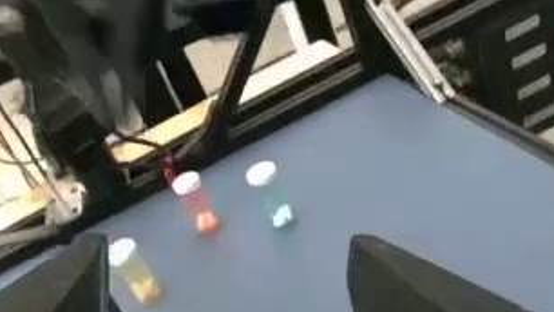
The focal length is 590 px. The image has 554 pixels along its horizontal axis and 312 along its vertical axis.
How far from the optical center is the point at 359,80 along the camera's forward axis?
2.383ft

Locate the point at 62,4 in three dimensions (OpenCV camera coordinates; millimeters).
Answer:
(-104, -73, 270)

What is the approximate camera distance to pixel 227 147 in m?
0.700

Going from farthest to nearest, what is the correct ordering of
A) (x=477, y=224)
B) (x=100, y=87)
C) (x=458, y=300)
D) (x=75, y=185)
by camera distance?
(x=75, y=185) > (x=477, y=224) > (x=100, y=87) > (x=458, y=300)

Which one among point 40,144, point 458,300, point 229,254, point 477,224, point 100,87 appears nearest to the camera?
point 458,300

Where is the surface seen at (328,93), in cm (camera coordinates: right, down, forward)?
(5.8, -7.4, 71.8)

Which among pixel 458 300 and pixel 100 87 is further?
pixel 100 87

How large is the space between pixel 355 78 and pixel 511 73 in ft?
0.671

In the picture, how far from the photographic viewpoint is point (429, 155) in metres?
0.578

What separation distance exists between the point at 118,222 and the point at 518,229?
16.21 inches

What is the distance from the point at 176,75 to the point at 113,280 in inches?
24.80

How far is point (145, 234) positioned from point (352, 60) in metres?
0.330

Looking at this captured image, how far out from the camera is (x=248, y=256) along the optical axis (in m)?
0.542

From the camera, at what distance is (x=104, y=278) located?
95 millimetres

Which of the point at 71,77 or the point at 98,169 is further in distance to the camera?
the point at 98,169

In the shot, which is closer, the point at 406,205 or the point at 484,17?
the point at 406,205

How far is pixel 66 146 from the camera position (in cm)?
63.2

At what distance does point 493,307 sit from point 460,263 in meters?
0.397

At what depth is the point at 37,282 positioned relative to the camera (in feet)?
0.256

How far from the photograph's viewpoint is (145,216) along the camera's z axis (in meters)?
0.659

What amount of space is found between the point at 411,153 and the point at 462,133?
4.9 centimetres

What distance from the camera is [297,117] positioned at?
0.714 meters

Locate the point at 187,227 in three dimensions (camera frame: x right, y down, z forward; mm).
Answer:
(-96, 76, 613)
